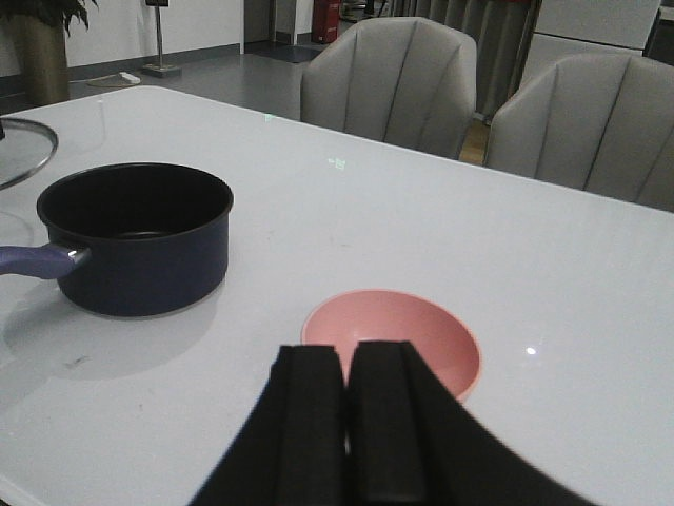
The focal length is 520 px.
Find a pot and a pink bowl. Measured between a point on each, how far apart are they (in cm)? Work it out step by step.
Pot: pixel (118, 255), depth ≈ 43.2 cm
Pink bowl: pixel (359, 315), depth ≈ 44.3 cm
Gap across the image ≈ 20.7 cm
Depth gap = 44.3 − 43.2 = 1.1 cm
Distance = √(gap across the image² + depth gap²) = √(20.7² + 1.1²) = 20.7 cm
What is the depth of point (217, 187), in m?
0.55
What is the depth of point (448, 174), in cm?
86.5
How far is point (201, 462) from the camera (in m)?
0.35
